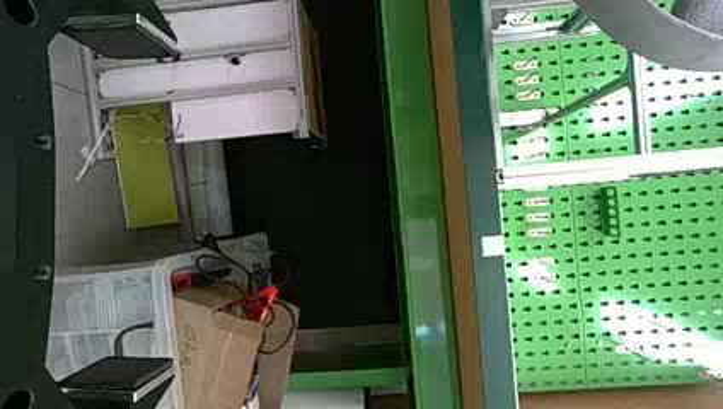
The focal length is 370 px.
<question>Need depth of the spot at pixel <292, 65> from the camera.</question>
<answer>890 mm</answer>
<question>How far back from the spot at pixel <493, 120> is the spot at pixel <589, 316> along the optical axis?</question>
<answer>810 mm</answer>
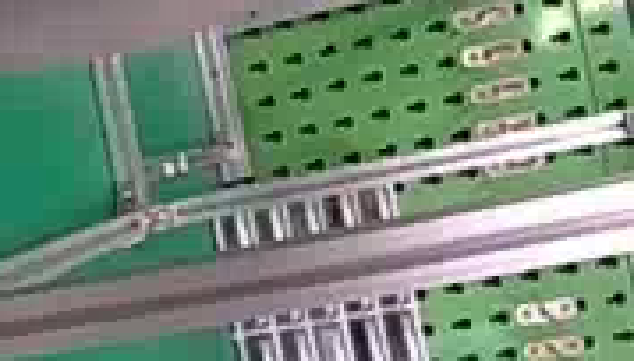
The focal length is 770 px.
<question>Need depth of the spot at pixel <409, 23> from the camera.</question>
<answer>1048 mm</answer>
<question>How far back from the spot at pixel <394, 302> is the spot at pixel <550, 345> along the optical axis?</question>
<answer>146 mm</answer>
